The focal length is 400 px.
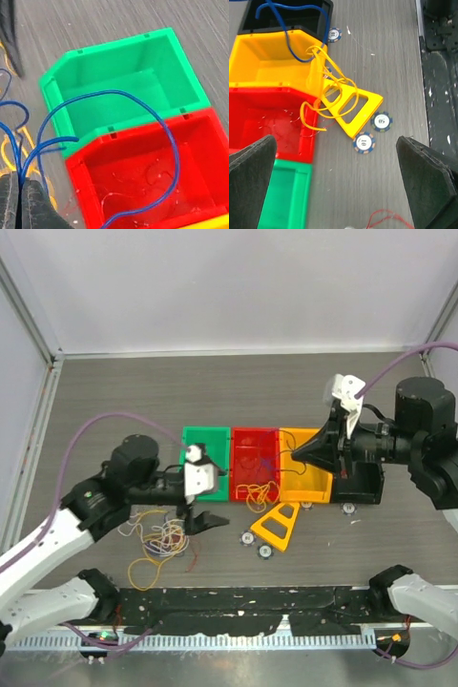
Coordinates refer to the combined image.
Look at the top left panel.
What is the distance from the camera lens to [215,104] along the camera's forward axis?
23.47 inches

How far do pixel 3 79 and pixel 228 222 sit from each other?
0.348 metres

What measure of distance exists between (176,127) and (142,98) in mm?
103

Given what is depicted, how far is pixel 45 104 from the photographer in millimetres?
524

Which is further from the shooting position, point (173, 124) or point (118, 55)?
point (118, 55)

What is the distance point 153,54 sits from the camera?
0.568 metres

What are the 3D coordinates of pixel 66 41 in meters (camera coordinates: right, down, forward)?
(-0.076, -0.111, 0.609)

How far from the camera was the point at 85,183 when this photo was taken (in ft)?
1.530

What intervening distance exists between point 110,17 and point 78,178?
0.932ft

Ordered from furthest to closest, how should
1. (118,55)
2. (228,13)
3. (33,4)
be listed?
1. (228,13)
2. (33,4)
3. (118,55)

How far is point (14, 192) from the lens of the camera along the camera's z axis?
0.394 ft

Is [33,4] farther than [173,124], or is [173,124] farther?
[33,4]

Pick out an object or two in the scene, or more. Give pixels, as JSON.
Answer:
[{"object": "blue cable", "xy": [114, 92]}]

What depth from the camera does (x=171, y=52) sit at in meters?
0.539

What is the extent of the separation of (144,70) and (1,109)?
8.47 inches

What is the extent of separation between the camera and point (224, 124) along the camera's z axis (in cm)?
58.4

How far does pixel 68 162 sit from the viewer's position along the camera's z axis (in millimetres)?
485

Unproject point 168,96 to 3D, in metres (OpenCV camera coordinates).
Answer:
(0.070, -0.024, 0.578)
